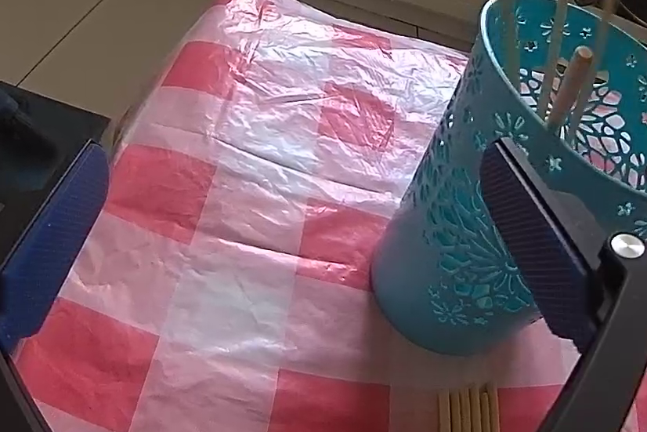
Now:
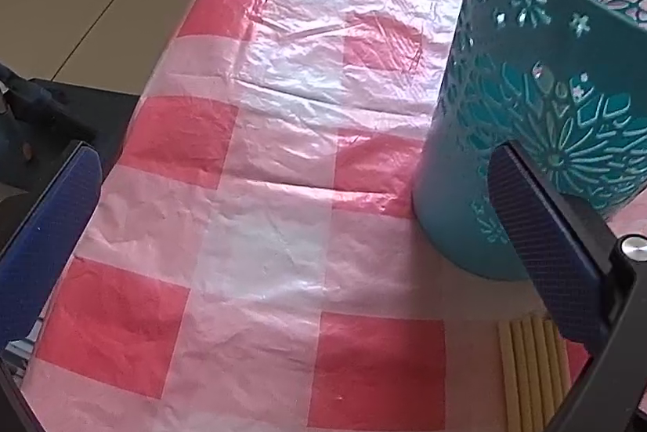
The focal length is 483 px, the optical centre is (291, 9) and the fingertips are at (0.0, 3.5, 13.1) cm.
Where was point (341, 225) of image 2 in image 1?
[302, 291]
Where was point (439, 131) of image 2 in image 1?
[406, 218]
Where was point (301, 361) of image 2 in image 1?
[258, 411]
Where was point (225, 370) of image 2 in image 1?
[186, 414]
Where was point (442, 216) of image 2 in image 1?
[398, 295]
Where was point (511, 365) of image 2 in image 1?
[447, 431]
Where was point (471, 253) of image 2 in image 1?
[421, 329]
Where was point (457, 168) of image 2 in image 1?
[420, 257]
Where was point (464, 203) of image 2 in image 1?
[422, 287]
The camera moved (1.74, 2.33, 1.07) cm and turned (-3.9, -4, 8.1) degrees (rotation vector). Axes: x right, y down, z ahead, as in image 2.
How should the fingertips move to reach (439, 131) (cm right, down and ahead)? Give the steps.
Same point in image 1: (406, 218)
Lens distortion: too large to triangulate
Estimated depth ≈ 20.2 cm
Right of the camera ≈ 6.6 cm
Down from the camera ≈ 5.4 cm
From the fingertips = (right, down, depth) - fingertips = (6.6, 5.4, 20.2) - (0.0, 3.5, 13.1) = (6.6, 1.9, 7.1) cm
Would closing now pinch that exact spot? no
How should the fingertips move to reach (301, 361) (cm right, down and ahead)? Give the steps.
Same point in image 1: (258, 411)
Lens distortion: too large to triangulate
Estimated depth ≈ 16.5 cm
Right of the camera ≈ 0.4 cm
Down from the camera ≈ 14.9 cm
From the fingertips = (right, down, depth) - fingertips = (0.4, 14.9, 16.5) - (0.0, 3.5, 13.1) = (0.4, 11.4, 3.4) cm
Would closing now pinch that exact spot? no
